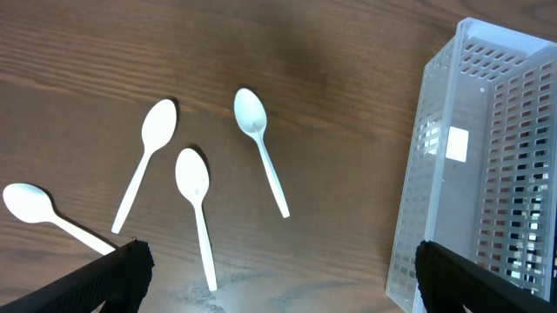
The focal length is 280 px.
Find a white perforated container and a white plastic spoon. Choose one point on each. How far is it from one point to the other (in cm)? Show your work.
White perforated container: pixel (479, 200), depth ≈ 37.3 cm
White plastic spoon: pixel (250, 114), depth ≈ 35.8 cm
Difference across the image ≈ 32.3 cm
Depth difference = 37.3 − 35.8 = 1.5 cm
Distance = √(difference across the image² + depth difference²) = √(32.3² + 1.5²) = 32.3 cm
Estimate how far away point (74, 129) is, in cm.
34.3
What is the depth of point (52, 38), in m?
0.36
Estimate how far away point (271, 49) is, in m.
0.39
